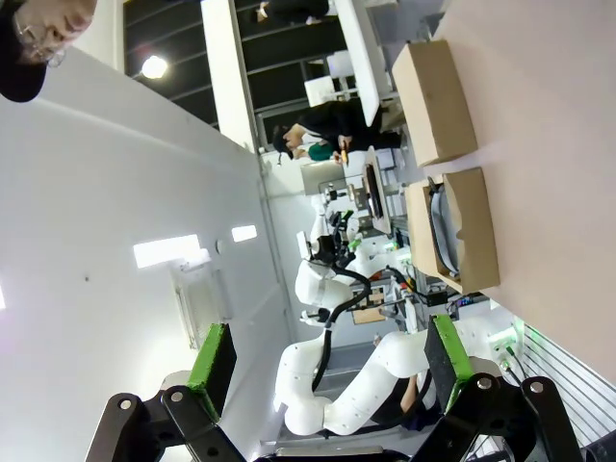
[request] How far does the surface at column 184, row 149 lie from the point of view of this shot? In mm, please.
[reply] 3370 millimeters
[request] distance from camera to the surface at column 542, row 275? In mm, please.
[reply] 457 millimeters
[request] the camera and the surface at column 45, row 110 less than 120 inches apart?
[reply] yes
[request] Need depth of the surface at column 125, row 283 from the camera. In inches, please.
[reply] 83.1 inches
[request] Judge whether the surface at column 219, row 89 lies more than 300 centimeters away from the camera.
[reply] yes
